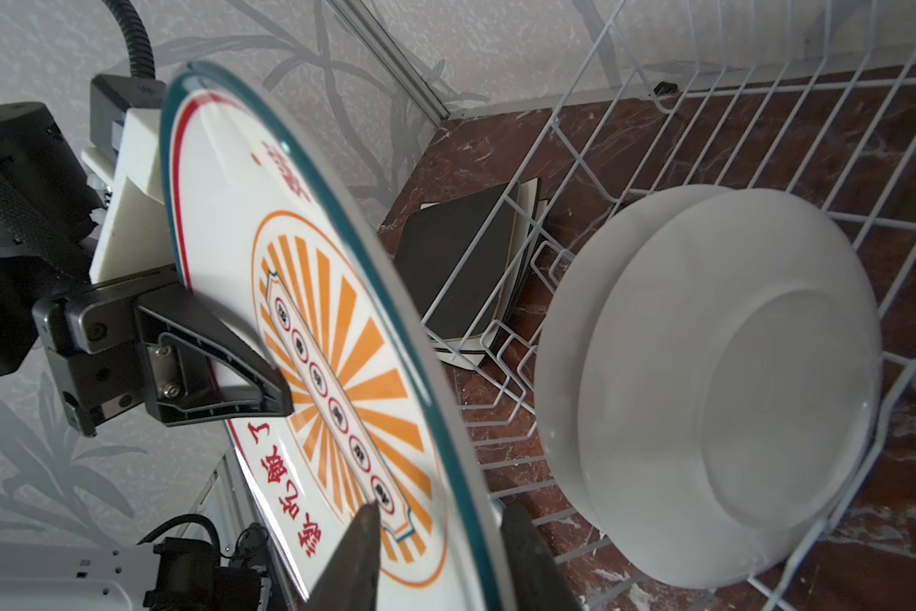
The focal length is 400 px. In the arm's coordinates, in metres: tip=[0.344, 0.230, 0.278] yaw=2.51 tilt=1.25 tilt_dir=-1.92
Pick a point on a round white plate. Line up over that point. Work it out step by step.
Round white plate: at (729, 390)
Where the gripper would land: (644, 578)
Error right in the image ≈ 0.065 m
Error up in the image ≈ 0.058 m
Image right, in the arm's axes = (cos(yaw), sin(yaw)) = (cos(2.51), sin(2.51)) = (-0.807, 0.590)
Image up, in the arm's axes = (-sin(yaw), cos(yaw)) = (-0.590, -0.807)
Move = error right * image right + error up * image up = 0.065 * (-0.807, 0.590) + 0.058 * (-0.590, -0.807) = (-0.087, -0.008) m
New position = tip + move = (0.344, 0.230) + (-0.087, -0.008) = (0.257, 0.222) m
Length of the move = sqrt((-0.087)^2 + (-0.008)^2) = 0.087 m
Already lined up (within 0.02 m)? 0.087 >= 0.02, so no
